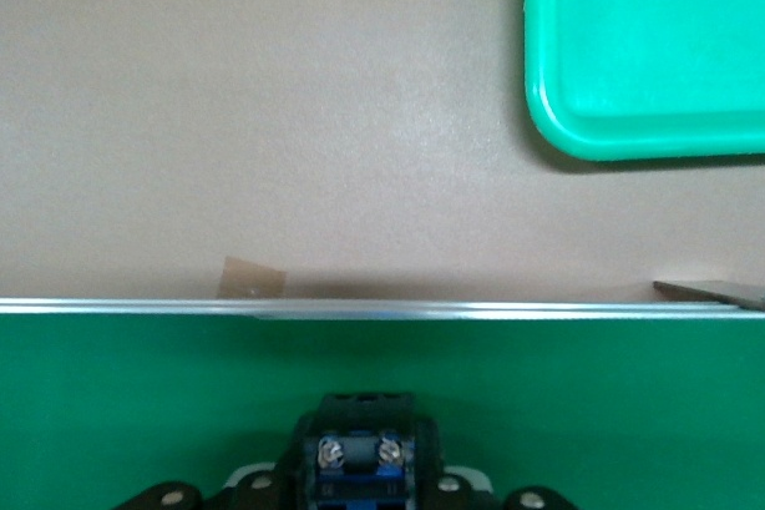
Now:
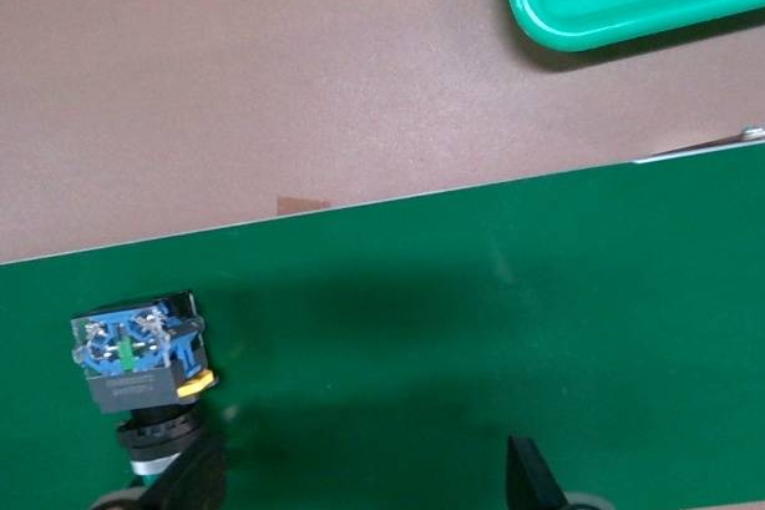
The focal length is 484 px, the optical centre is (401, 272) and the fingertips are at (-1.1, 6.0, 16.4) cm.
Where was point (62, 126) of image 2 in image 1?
out of view
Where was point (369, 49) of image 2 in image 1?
[359, 109]
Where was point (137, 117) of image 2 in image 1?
[75, 136]
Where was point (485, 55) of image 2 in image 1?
[488, 139]
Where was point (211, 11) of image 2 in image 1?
[184, 33]
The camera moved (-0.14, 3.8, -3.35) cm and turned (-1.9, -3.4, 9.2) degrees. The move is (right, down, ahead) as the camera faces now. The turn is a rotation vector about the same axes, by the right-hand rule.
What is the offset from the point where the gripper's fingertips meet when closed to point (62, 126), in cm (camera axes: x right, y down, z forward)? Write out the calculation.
Match in image 1: out of view, so can't triangulate
Depth ≈ 26.2 cm
Right of the camera ≈ -18.6 cm
Down from the camera ≈ -8.0 cm
Offset = (right, down, depth) - fingertips = (-18.6, -8.0, 26.2) - (-1.1, 6.0, 16.4) = (-17.5, -14.0, 9.8) cm
Would the fingertips close on that exact spot? no
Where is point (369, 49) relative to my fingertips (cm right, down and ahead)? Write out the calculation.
Match in image 1: (359, 109)
Lens distortion: small
With the camera's turn undone = (359, 109) rotated by (1.9, 3.4, -9.2) degrees = (360, 98)
Shift in y = 98 - 49 = 49 px
Pixels from centre = 98 - 272 = -174 px
Depth = (focal length · move down - pixels from centre · move ahead) / shift = (484 · 3.8 - (-174) · (-3.35)) / 49 = (1839.2 - 582.9) / 49 = 1256.3 / 49 = 25.6 cm
Right of the camera ≈ -1.7 cm
Down from the camera ≈ -12.0 cm
Offset = (right, down, depth) - fingertips = (-1.7, -12.0, 25.6) - (-1.1, 6.0, 16.4) = (-0.6, -18.0, 9.2) cm
Would the fingertips close on that exact spot? no
